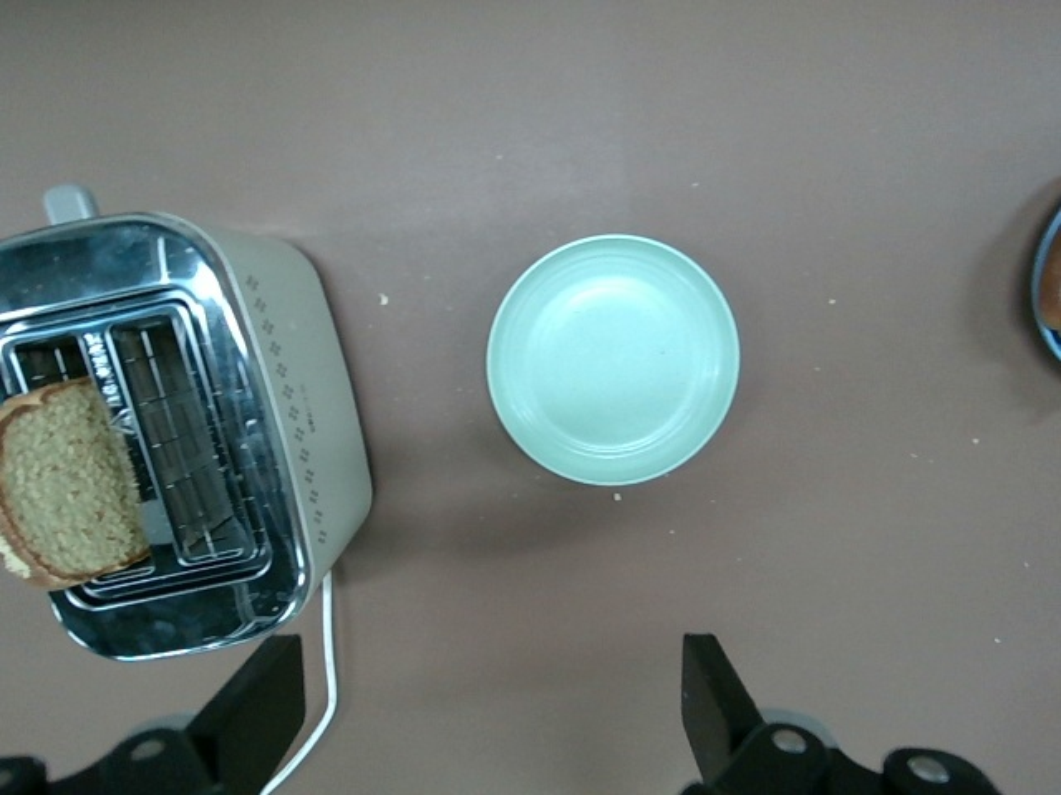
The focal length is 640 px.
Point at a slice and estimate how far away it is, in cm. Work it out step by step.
Location: (72, 529)
Opposite edges: (41, 390), (80, 581)
Apparent size = √((80 − 41)² + (581 − 390)²) = 195 px
Physical size ≈ 10.2 cm
Distance = focal length × physical size ÷ apparent size = 640 × 10.2 ÷ 195 = 33.5 cm
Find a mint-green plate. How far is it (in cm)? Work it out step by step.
Location: (614, 351)
Opposite edges: (488, 360), (738, 360)
Apparent size = 738 − 488 = 250 px
Physical size ≈ 19.9 cm
Distance = focal length × physical size ÷ apparent size = 640 × 19.9 ÷ 250 = 50.9 cm
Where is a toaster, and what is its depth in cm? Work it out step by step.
Location: (201, 330)
Opposite edges: (131, 214), (238, 642)
Apparent size = √((238 − 131)² + (642 − 214)²) = 441 px
Physical size ≈ 24.3 cm
Distance = focal length × physical size ÷ apparent size = 640 × 24.3 ÷ 441 = 35.3 cm
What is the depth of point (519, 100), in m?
0.49
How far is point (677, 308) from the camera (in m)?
0.52
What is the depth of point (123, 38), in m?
0.48
